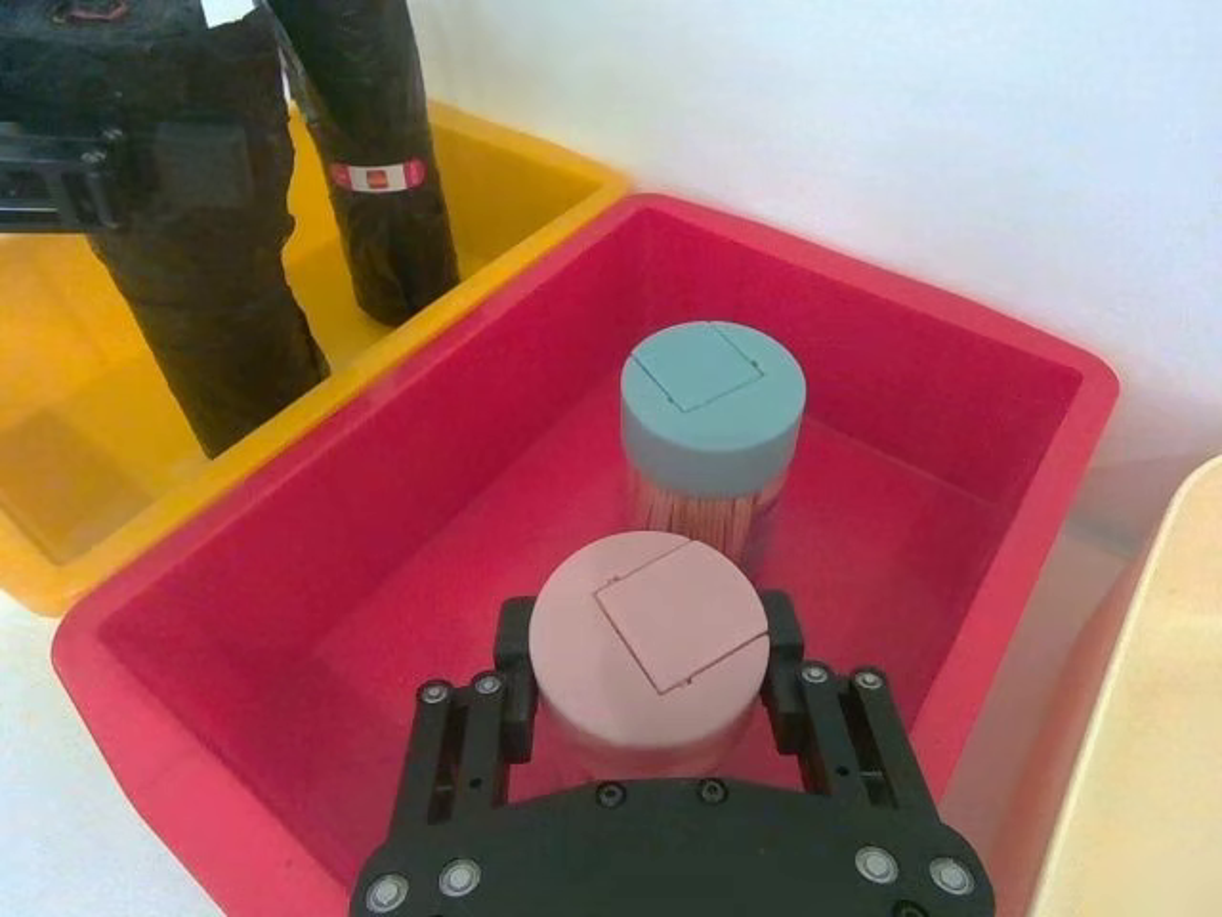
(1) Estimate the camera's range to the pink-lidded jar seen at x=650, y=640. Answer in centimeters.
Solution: Close to 14.6 centimeters.
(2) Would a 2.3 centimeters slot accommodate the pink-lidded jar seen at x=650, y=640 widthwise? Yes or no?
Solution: no
